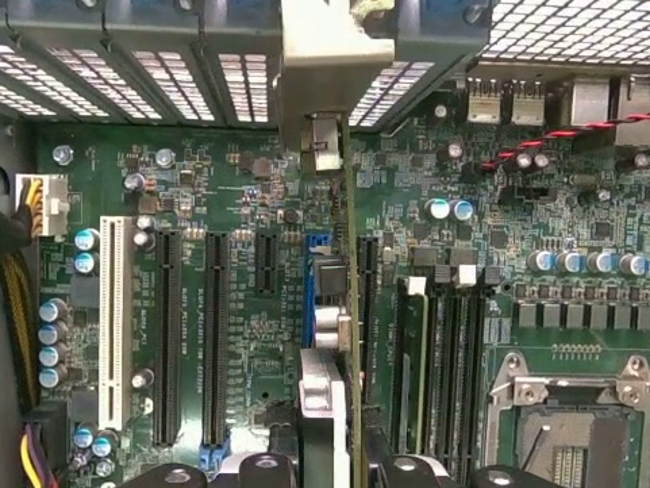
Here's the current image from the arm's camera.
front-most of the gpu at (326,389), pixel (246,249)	The gpu at (326,389).
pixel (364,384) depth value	226 millimetres.
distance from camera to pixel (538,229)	234 millimetres.
